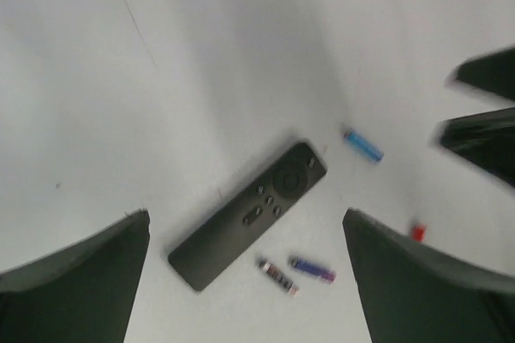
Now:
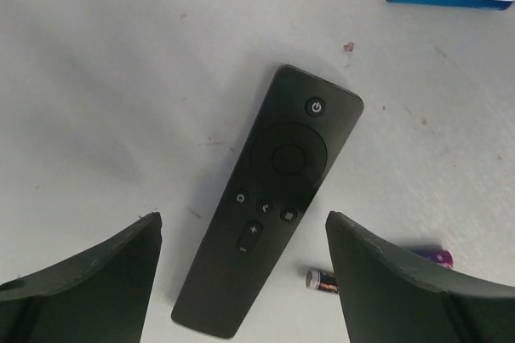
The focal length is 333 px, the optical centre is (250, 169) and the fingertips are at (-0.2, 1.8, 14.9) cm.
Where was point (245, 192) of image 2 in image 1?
[264, 187]
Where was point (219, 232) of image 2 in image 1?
[242, 202]
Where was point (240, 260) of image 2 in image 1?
[240, 228]
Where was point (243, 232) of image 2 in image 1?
[252, 210]
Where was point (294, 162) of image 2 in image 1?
[293, 184]
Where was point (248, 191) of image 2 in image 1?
[265, 188]
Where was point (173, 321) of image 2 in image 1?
[167, 262]
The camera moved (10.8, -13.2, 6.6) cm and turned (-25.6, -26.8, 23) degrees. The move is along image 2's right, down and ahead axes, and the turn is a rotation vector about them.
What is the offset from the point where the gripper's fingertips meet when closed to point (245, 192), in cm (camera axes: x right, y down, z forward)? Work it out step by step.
Same point in image 1: (264, 187)
Lens distortion: small
With the camera's turn undone = (264, 187) rotated by (25.6, 26.8, -23) degrees = (416, -24)
Disparity in y = -24 − 192 = -216 px
Pixels from centre = -24 − 169 = -193 px
Depth = (focal length × move down − pixels from centre × move ahead) ÷ disparity = (333 × (-13.2) − (-193) × 6.6) ÷ (-216) = (-4395.6 − (-1273.8)) ÷ (-216) = -3121.8 ÷ (-216) = 14.5 cm
Right of the camera = (x − centre x) × depth ÷ focal length = (245 − 250) × 14.5 ÷ 333 = -0.2 cm
Down from the camera = (y − centre y) × depth ÷ focal length = (192 − 169) × 14.5 ÷ 333 = 1.0 cm
From the fingertips = (right, down, depth) − fingertips = (-0.2, 1.0, 14.5) − (-0.2, 1.8, 14.9) = (0.0, -0.8, -0.4) cm
Would closing now pinch that exact spot? yes
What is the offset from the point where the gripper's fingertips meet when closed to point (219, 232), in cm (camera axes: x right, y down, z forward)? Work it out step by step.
Same point in image 1: (242, 202)
Lens distortion: small
With the camera's turn undone = (242, 202) rotated by (25.6, 26.8, -23) degrees = (394, 9)
Disparity in y = 9 − 232 = -223 px
Pixels from centre = 9 − 169 = -160 px
Depth = (focal length × move down − pixels from centre × move ahead) ÷ disparity = (333 × (-13.2) − (-160) × 6.6) ÷ (-223) = (-4395.6 − (-1056)) ÷ (-223) = -3339.6 ÷ (-223) = 15.0 cm
Right of the camera = (x − centre x) × depth ÷ focal length = (219 − 250) × 15.0 ÷ 333 = -1.4 cm
Down from the camera = (y − centre y) × depth ÷ focal length = (232 − 169) × 15.0 ÷ 333 = 2.8 cm
From the fingertips = (right, down, depth) − fingertips = (-1.4, 2.8, 15.0) − (-0.2, 1.8, 14.9) = (-1.2, 1.0, 0.1) cm
Would closing now pinch that exact spot? yes
